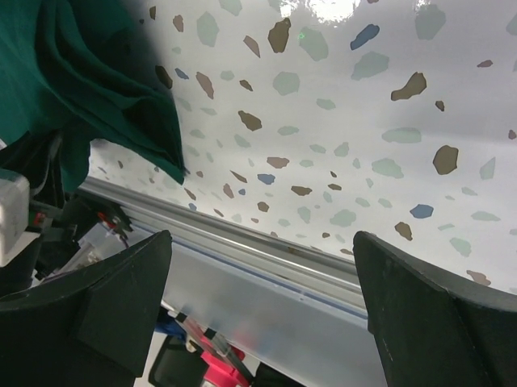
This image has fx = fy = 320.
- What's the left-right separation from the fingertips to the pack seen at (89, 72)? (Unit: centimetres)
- My estimate is 12.1 centimetres to the left.
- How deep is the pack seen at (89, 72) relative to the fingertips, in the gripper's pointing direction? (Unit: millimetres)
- Looks like 126 millimetres.
